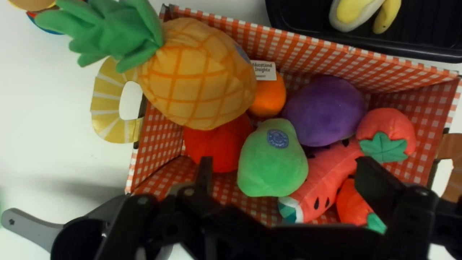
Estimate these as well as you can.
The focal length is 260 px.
- From the gripper camera's point of view, where exactly is the round purple plush? Please answer with x, y, z in cm using the axes x forward, y left, z up.
= 25.7, -9.0, 2.1
- What is the camera-relative position of the rounded green plush pear, in cm, with the axes x forward, y left, z up?
= 22.0, -3.4, -2.7
- Provide the 3D position vector of the yellow plush banana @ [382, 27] in the camera's frame, axes x forward, y left, z up, in cm.
= 29.4, -16.7, 11.5
